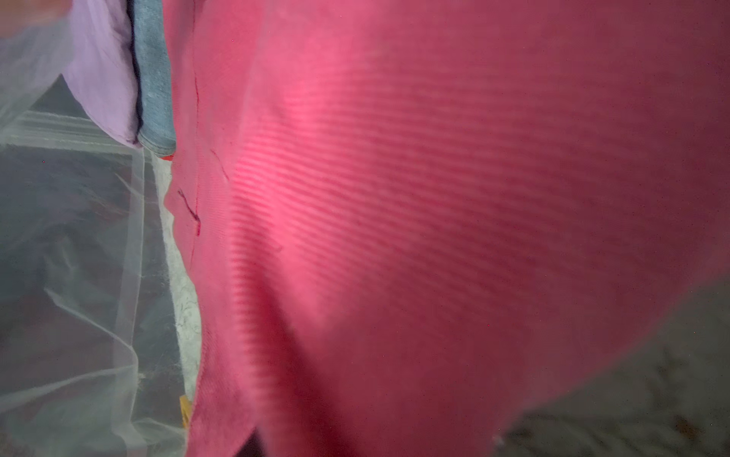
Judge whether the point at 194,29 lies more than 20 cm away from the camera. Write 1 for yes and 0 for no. 0
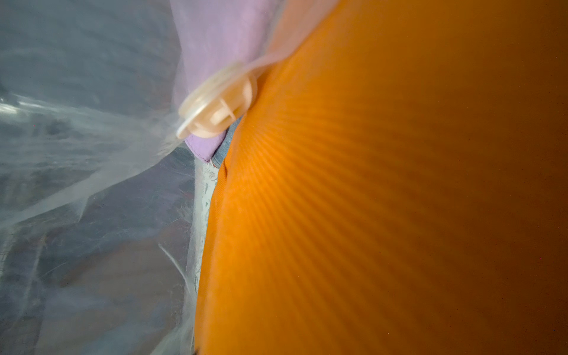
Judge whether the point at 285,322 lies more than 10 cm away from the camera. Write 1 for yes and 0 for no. 0
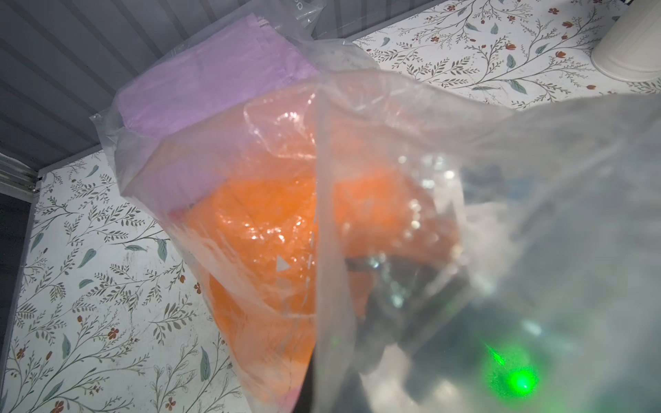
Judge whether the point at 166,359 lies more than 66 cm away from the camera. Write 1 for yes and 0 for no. 0
